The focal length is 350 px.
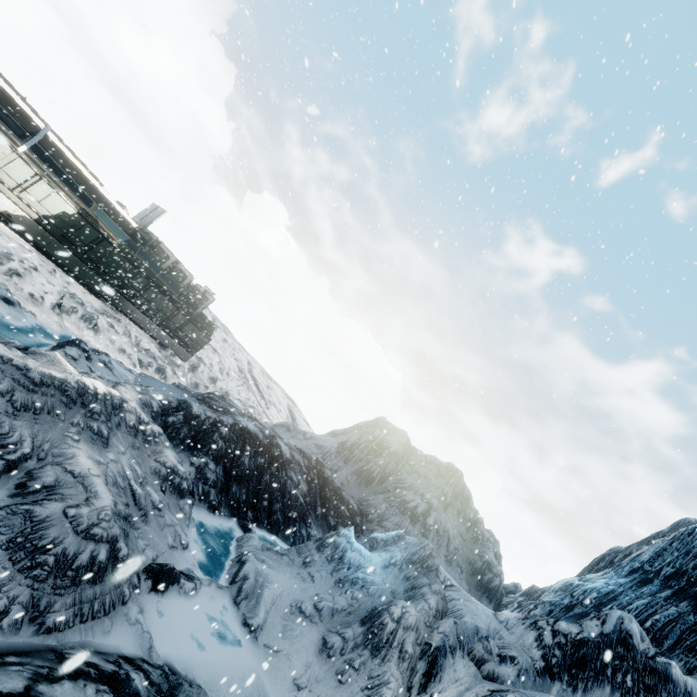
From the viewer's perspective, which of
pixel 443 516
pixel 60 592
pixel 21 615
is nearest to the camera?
pixel 21 615

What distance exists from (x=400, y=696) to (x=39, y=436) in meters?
10.4

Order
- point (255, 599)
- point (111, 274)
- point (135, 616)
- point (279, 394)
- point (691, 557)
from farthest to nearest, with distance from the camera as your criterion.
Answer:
point (279, 394), point (111, 274), point (691, 557), point (255, 599), point (135, 616)

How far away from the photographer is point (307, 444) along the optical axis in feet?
116

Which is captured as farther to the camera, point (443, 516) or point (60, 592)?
point (443, 516)

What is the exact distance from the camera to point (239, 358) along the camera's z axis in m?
49.8

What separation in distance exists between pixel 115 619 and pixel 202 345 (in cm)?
2196

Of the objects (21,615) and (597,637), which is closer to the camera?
(21,615)

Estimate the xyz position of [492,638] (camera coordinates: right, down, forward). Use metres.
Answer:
(4.38, 8.80, 10.57)

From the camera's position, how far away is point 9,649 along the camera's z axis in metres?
4.50

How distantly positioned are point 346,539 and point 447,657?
455 centimetres

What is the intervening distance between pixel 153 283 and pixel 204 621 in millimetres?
19839

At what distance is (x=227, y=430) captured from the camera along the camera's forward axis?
15570 millimetres

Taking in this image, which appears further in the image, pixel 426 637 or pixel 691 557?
pixel 691 557

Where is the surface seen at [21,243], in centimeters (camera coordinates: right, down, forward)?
(-1583, -508, 1686)

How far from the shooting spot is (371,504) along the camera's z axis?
94.3 ft

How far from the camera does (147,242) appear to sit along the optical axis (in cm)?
2348

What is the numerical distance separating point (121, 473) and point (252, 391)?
1382 inches

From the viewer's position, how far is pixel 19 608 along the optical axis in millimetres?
4844

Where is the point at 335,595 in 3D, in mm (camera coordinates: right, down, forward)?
(-395, 7786, 11000)

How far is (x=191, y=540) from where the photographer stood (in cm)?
1016

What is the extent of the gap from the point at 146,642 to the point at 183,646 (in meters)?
1.11

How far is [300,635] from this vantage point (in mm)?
9492
